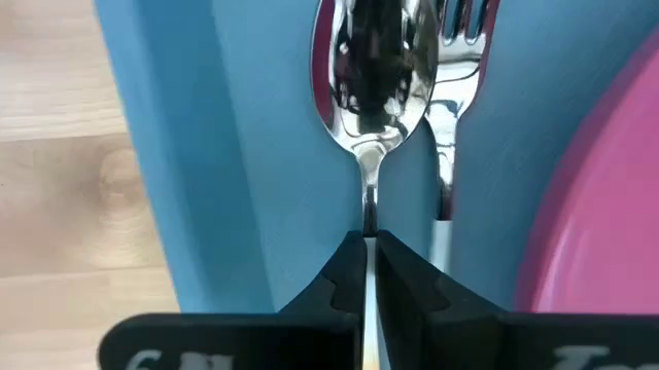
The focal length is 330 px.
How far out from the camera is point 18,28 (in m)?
0.091

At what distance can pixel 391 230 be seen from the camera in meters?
0.103

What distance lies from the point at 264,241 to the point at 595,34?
0.111 metres

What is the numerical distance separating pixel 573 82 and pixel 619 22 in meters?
0.019

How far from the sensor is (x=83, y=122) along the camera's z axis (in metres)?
0.099

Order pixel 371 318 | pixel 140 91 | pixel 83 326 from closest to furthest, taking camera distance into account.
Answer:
pixel 140 91 < pixel 371 318 < pixel 83 326

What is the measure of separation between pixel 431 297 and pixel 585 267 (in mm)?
73

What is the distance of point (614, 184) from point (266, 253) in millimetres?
106

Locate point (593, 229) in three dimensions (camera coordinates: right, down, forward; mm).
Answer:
(79, 13, 99)

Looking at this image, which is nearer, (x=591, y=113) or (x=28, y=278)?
(x=591, y=113)

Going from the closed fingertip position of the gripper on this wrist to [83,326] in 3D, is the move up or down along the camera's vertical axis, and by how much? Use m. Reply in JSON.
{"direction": "down", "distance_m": 0.032}

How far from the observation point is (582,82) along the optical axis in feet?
0.301

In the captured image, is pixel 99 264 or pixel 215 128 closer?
pixel 215 128

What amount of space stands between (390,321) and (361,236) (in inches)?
1.07

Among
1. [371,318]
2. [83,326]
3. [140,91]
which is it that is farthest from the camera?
[83,326]

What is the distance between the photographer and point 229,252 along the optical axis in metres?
0.096

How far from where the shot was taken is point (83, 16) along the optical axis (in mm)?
90

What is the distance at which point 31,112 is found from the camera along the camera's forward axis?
97 millimetres

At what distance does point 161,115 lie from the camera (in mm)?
80

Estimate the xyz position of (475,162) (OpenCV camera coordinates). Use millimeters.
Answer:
(42, -7, 97)

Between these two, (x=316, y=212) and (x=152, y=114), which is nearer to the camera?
(x=152, y=114)

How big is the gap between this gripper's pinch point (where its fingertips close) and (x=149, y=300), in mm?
78

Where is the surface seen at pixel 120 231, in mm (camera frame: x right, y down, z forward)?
(-70, 15, 109)

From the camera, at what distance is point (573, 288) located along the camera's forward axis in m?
0.104

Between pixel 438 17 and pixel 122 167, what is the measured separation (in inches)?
3.97

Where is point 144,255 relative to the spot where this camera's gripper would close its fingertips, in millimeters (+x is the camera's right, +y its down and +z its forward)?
(-74, 4, 2)

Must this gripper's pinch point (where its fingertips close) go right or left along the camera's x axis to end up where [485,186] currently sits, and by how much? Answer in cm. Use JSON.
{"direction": "right", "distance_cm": 3.6}
